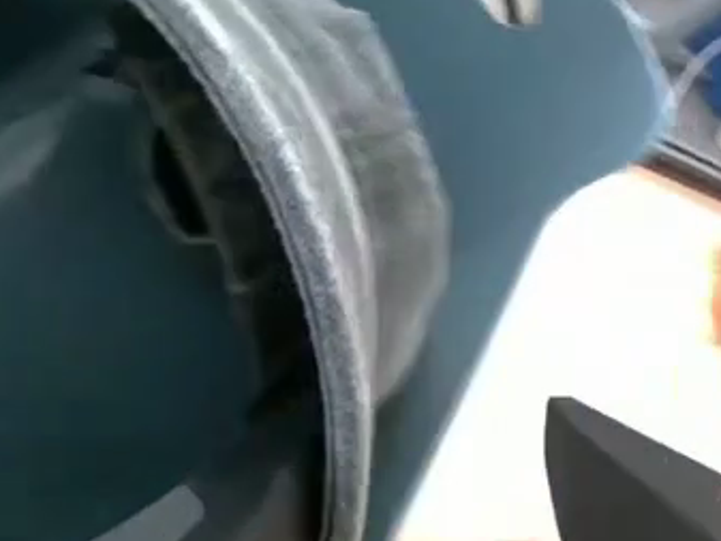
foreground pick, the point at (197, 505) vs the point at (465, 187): the point at (197, 505)
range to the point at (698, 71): 113 inches
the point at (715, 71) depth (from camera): 113 inches
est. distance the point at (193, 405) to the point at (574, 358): 8 inches
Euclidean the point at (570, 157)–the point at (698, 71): 120 inches
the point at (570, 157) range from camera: 10 inches
